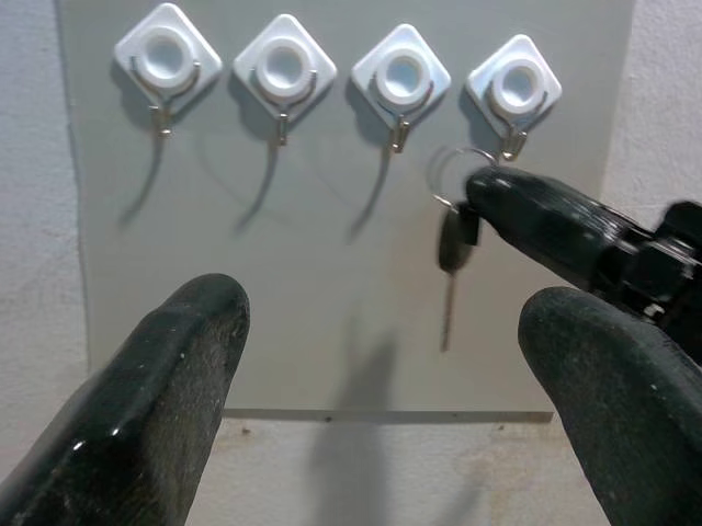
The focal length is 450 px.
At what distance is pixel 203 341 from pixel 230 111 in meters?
0.184

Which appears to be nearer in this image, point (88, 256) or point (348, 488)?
point (88, 256)

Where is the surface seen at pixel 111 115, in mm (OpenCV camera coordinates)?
(-123, -75, 225)

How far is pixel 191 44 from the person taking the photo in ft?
0.711

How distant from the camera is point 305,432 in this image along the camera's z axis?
27.5 cm

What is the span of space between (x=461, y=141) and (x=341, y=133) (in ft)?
0.213

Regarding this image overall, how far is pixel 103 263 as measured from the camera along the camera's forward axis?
0.798ft

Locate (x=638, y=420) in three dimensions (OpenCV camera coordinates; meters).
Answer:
(0.042, 0.023, 0.065)

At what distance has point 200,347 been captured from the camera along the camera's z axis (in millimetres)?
71

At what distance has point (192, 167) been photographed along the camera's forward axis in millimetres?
234

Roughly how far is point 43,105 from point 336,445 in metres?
0.249

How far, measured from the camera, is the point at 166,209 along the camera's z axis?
0.239 meters

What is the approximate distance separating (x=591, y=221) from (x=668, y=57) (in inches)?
6.26

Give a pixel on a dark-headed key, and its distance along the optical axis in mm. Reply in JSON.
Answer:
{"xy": [450, 250], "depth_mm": 229}

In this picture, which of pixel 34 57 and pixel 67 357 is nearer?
pixel 34 57

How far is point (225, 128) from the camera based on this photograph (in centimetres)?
23.0

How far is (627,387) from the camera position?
67 millimetres

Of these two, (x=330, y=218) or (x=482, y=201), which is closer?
(x=482, y=201)
